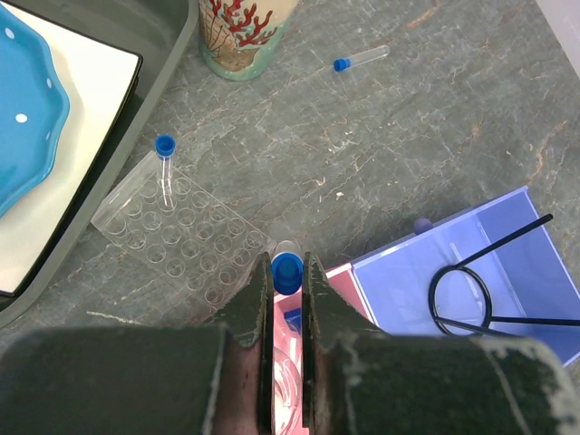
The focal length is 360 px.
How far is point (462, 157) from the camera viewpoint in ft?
1.47

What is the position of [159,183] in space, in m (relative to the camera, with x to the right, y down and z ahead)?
(-0.120, -0.032, 0.315)

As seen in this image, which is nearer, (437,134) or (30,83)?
(30,83)

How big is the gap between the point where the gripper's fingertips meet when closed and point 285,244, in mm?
199

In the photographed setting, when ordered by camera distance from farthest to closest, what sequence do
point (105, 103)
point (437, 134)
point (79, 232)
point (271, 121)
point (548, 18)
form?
point (548, 18)
point (437, 134)
point (271, 121)
point (105, 103)
point (79, 232)

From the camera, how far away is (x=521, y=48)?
54.4cm

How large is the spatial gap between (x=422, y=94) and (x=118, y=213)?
1.257ft

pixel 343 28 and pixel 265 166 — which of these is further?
pixel 343 28

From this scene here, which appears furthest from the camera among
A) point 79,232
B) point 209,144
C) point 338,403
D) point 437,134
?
point 437,134

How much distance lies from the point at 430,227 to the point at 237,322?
309mm

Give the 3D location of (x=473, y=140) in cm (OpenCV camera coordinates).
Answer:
(23.4, -10.3, 46.2)

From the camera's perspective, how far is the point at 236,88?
0.37 meters

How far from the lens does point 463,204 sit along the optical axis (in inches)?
16.92

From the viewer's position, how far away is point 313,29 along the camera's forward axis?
42.5cm

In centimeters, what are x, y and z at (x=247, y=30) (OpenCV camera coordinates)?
(-4.0, -16.0, 29.9)

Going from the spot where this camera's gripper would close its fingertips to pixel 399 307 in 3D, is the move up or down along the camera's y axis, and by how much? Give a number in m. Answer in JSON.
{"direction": "down", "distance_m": 0.073}

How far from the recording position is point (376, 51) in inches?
17.40

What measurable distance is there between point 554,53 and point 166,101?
607 mm

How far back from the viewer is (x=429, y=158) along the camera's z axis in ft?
1.42

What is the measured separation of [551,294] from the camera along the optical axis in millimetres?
376

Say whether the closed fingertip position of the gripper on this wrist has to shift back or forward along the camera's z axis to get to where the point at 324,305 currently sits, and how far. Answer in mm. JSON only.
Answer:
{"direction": "back", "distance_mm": 58}

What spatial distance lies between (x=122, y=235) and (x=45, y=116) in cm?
10.6

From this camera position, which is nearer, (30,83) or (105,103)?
(30,83)

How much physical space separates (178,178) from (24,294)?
0.499 ft

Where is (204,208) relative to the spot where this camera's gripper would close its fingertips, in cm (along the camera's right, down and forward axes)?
(-8.3, -2.8, 18.2)

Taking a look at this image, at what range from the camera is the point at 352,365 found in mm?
32

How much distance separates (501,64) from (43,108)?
22.61 inches
